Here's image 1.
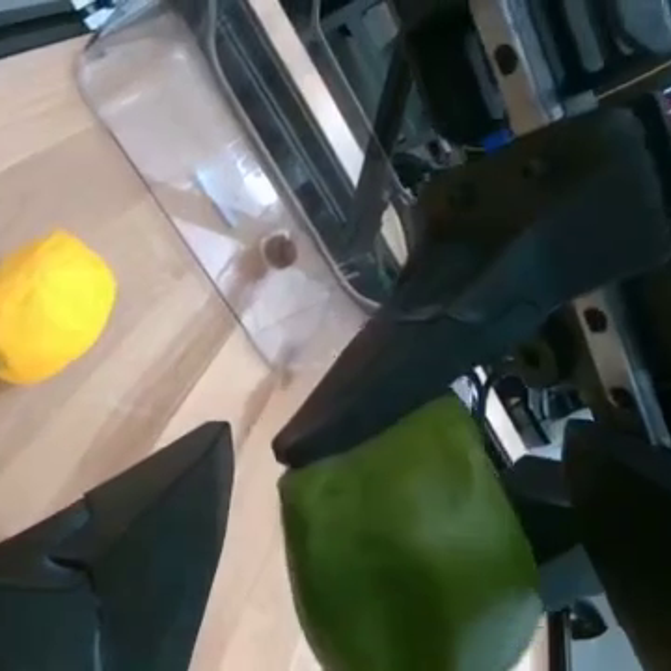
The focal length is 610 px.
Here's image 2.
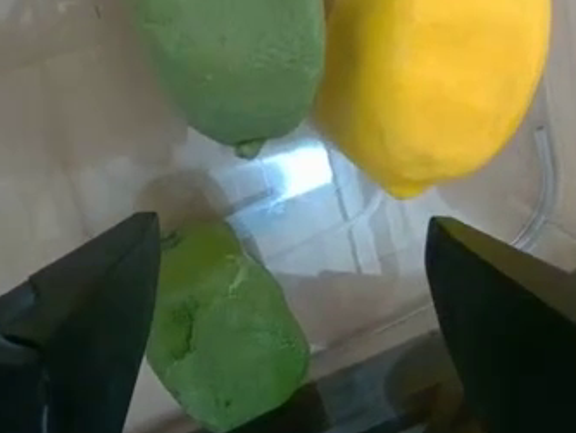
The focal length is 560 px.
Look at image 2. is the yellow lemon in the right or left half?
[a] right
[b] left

a

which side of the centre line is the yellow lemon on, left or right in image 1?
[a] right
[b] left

b

